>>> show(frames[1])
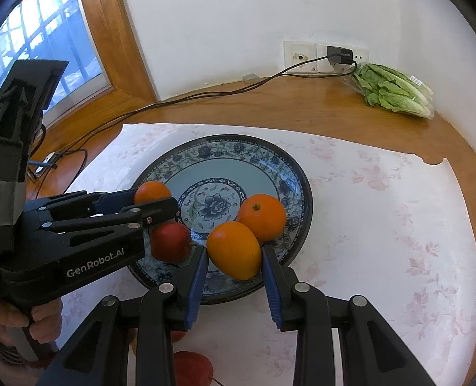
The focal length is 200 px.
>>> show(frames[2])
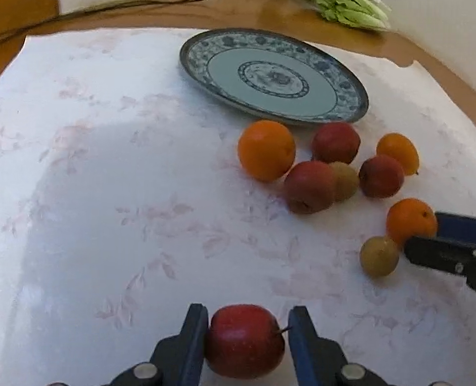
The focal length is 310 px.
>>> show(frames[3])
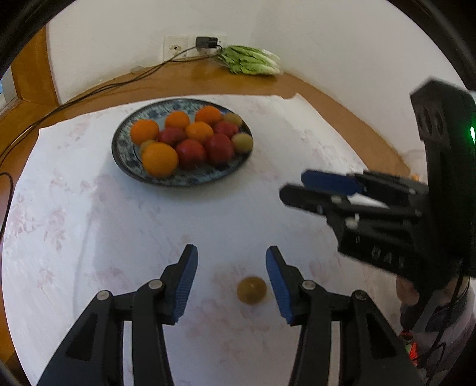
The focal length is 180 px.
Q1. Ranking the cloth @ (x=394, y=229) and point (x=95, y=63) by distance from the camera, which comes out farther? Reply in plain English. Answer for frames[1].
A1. Point (x=95, y=63), by depth.

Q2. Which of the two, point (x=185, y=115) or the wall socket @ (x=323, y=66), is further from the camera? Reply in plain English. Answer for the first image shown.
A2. The wall socket @ (x=323, y=66) is the farther one.

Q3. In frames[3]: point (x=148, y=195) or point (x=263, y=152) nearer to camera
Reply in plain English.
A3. The nearer one is point (x=148, y=195).

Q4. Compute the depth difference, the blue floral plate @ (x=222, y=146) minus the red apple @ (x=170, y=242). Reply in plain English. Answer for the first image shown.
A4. Just about 3.5 inches.

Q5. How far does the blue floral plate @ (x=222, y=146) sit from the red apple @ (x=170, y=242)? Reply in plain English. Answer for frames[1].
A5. Roughly 5.0 inches in a straight line.

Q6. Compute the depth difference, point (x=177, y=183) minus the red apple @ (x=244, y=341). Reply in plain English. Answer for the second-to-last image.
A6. Roughly 3.1 inches farther from the camera.

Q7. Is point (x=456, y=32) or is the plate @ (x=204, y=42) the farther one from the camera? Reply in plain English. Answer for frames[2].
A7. Looks like point (x=456, y=32).

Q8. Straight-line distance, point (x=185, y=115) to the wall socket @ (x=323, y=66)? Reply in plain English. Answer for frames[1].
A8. Just about 15.0 inches.

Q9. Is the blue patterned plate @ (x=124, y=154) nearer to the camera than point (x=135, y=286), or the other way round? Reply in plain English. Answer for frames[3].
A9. Point (x=135, y=286), by the look of it.

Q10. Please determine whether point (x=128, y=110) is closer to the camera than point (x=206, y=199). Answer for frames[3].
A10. no

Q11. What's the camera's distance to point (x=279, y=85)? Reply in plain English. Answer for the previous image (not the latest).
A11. I'd say 10.4 inches.

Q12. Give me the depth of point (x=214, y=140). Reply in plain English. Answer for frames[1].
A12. Roughly 8.6 inches.

